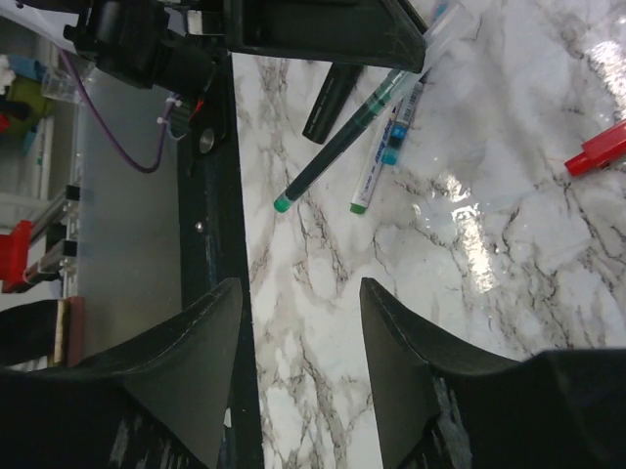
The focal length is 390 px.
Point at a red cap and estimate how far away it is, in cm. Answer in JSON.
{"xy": [604, 149], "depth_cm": 18.3}
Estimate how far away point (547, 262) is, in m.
0.20
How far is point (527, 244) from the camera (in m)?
0.21
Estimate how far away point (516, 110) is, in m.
0.23
